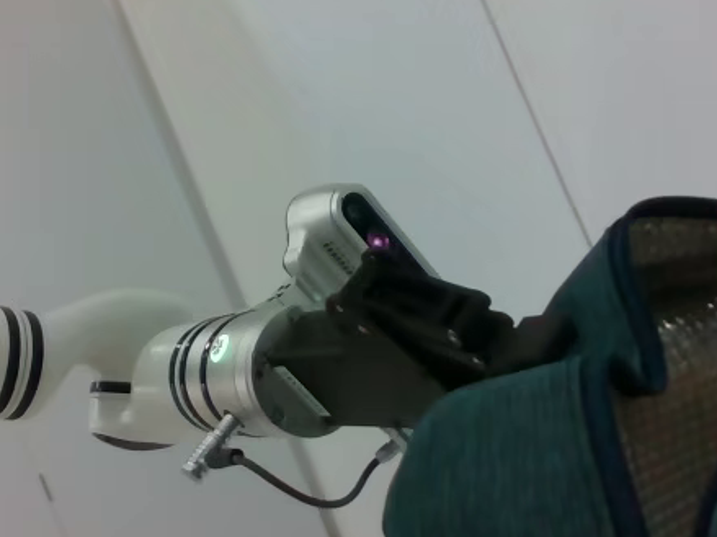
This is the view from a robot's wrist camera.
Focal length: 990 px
From where the camera is, is the spot at pixel (438, 84) the more distant one compared to the spot at pixel (244, 234)? Return a boolean.

false

So how far is the spot at pixel (431, 196) from the spot at pixel (438, 84)?

Around 116 mm.

How far away from the viewer does the spot at pixel (244, 528) sit?

I'd estimate 1521 mm.

Estimate the distance from the camera to the spot at pixel (311, 390).

Roughly 399 mm.

At what distance from the camera does the spot at pixel (263, 376) appear?

Looks like 401 mm.

Please compute the straight-line distance between the spot at pixel (244, 234) and the spot at pixel (311, 390).

Estimated: 1044 mm.

